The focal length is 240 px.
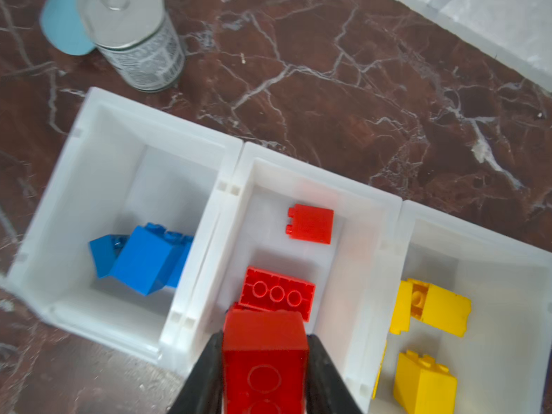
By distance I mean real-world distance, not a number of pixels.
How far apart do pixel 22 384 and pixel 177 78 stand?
0.322 metres

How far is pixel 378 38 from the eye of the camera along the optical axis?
0.283 metres

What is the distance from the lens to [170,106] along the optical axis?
0.828 feet

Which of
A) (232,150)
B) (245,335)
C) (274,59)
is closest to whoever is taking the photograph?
(245,335)

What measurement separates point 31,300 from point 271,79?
0.284 meters

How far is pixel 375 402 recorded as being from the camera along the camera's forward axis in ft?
0.725

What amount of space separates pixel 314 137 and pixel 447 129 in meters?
0.148

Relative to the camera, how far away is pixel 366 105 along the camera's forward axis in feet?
0.889

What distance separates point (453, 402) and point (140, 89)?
0.401 metres

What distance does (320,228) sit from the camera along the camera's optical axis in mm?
230

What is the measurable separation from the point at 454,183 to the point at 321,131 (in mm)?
151

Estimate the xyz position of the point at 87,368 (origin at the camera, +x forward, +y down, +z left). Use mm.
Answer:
(214, 145, 181)

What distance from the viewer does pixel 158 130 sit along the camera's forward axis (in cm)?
18.3

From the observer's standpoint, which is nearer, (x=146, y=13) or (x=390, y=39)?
(x=146, y=13)

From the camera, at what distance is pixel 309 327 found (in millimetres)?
234

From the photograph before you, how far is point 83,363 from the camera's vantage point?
215 millimetres

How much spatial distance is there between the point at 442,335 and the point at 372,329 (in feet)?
0.437

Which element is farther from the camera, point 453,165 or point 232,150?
point 453,165

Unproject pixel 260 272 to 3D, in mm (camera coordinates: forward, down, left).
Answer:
(213, 55, 15)

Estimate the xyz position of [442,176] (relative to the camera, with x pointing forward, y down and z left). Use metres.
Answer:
(0.268, -0.031, -0.178)

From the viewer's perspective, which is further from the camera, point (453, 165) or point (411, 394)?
point (453, 165)

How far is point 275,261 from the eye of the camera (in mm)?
238

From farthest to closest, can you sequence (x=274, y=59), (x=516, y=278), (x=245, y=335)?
1. (x=274, y=59)
2. (x=516, y=278)
3. (x=245, y=335)
